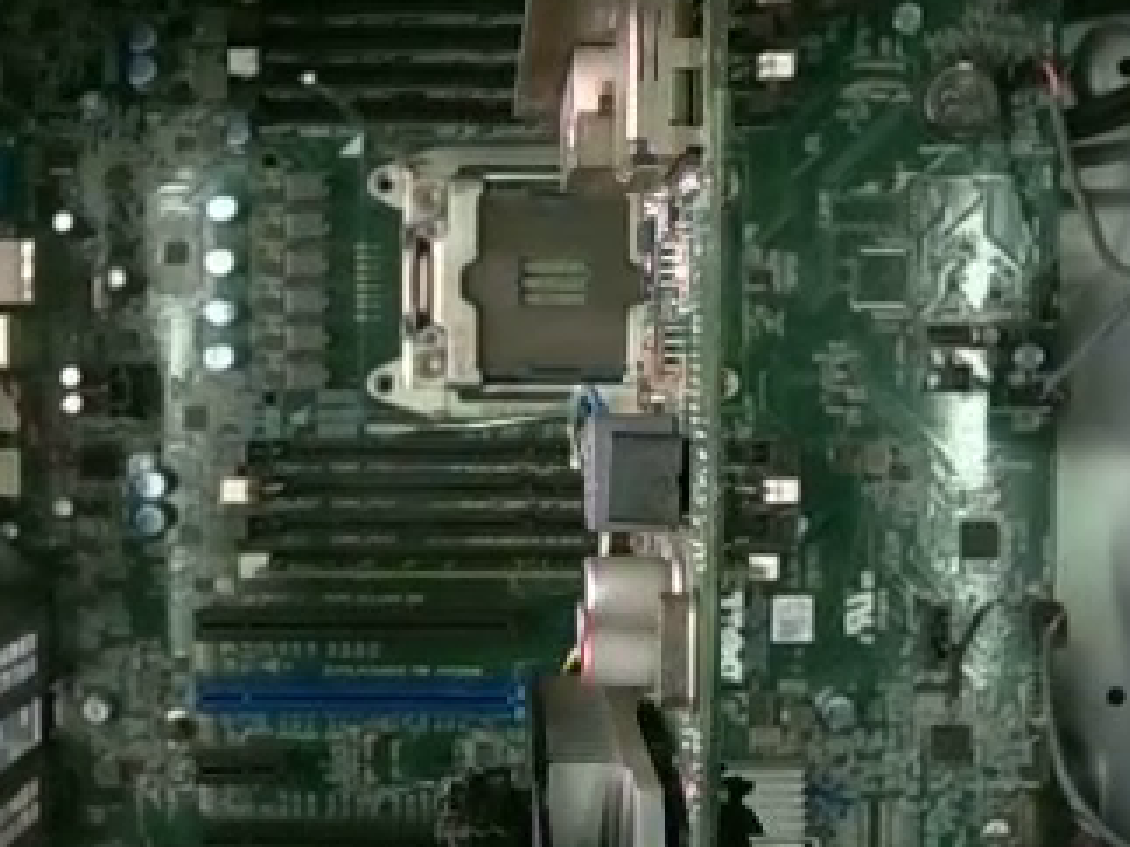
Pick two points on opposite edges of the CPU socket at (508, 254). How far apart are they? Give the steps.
Real size ~ 7.2 cm
Endpoints: (505, 412), (510, 153)
Apparent size = sqrt((510 - 505)**2 + (412 - 153)**2) = 259 px
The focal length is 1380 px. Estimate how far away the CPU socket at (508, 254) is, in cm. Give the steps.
Depth = focal length * real size / apparent size = 1380 * 7.2 / 259 = 38.4 cm
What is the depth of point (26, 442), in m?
0.379
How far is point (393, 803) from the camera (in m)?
0.391
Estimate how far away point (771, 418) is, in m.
0.389
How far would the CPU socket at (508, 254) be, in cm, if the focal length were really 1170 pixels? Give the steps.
Depth = focal length * real size / apparent size = 1170 * 7.2 / 259 = 32.5 cm
